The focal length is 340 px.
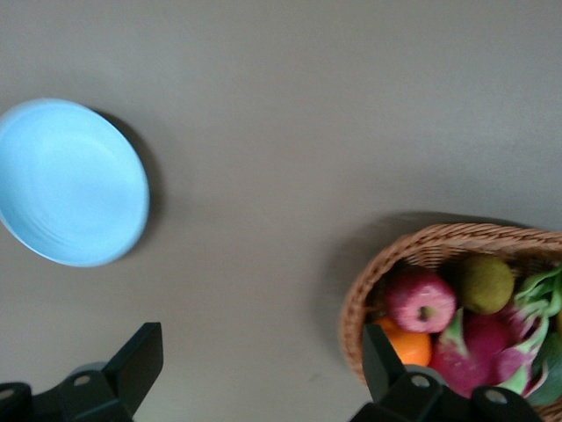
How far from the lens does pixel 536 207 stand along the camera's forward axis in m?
0.402

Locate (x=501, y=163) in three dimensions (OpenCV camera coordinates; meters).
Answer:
(0.253, -0.059, 0.392)

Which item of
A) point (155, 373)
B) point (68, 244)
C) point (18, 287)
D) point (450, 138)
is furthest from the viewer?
point (18, 287)

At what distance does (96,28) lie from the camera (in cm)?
38.2

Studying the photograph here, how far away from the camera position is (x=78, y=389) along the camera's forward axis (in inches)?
3.92

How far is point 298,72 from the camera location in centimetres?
38.1

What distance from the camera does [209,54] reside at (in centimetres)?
38.2

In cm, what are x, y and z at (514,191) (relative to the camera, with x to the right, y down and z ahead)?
(27.2, -2.8, 39.9)

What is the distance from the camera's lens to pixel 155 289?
46.1 centimetres

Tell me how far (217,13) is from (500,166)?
365mm

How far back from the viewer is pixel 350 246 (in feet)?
1.407

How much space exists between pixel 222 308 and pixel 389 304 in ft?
0.727

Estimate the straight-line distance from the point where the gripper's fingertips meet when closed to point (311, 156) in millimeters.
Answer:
276

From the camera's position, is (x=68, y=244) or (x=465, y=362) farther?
(x=68, y=244)

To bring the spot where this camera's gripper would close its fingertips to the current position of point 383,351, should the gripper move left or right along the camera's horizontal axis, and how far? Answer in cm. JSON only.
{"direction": "right", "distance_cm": 4.7}

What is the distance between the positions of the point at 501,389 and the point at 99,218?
449mm

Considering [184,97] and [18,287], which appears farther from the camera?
[18,287]

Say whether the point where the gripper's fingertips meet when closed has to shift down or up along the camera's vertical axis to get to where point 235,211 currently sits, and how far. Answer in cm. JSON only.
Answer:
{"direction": "up", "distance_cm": 6.6}

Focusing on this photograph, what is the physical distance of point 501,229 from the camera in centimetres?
34.8

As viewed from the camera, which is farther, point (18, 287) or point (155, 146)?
point (18, 287)

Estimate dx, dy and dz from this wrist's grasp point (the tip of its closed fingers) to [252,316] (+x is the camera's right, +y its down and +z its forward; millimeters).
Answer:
(-32, 77, 299)

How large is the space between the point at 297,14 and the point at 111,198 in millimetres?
308

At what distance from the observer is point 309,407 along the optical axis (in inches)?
19.47

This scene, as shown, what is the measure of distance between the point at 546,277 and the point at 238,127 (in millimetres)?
380

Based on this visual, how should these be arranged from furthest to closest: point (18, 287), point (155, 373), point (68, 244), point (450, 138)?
1. point (18, 287)
2. point (68, 244)
3. point (450, 138)
4. point (155, 373)

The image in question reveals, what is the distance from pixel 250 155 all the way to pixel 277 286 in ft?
0.568

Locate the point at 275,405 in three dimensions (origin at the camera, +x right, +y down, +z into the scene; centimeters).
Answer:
(-1.3, 28.1, 49.8)
